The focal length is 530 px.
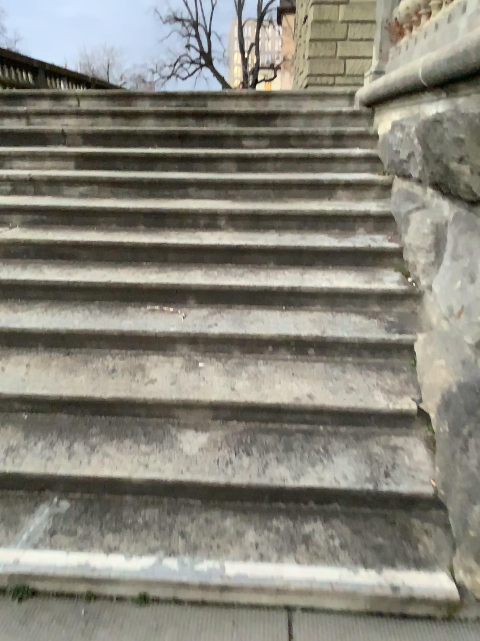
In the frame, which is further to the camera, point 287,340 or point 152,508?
point 287,340

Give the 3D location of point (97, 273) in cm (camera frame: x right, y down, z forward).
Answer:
(-79, -23, 294)

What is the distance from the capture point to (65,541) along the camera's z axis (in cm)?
181

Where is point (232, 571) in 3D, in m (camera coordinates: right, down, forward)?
(-0.02, 0.81, 1.67)

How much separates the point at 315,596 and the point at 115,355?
138cm

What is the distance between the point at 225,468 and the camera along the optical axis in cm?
199

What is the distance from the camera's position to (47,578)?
1.72 metres

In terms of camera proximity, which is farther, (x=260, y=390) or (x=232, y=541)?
(x=260, y=390)

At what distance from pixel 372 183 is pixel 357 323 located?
1.41m

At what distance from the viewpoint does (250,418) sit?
226 centimetres

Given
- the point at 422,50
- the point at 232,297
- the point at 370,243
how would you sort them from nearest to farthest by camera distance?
the point at 232,297, the point at 370,243, the point at 422,50

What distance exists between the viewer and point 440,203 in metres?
2.32

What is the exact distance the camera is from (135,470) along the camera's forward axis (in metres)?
1.97

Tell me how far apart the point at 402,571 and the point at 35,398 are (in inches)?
61.4

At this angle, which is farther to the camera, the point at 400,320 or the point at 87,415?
the point at 400,320

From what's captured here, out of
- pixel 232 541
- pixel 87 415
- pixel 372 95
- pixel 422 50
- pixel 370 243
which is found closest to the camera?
pixel 232 541

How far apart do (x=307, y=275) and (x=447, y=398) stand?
1158 millimetres

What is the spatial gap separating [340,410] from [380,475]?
331 mm

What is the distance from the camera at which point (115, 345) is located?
8.44 feet

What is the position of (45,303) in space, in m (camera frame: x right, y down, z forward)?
(-1.02, -0.06, 2.78)

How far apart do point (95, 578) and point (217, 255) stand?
1847mm

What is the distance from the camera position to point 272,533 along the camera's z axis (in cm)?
184

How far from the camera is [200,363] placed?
2439 mm
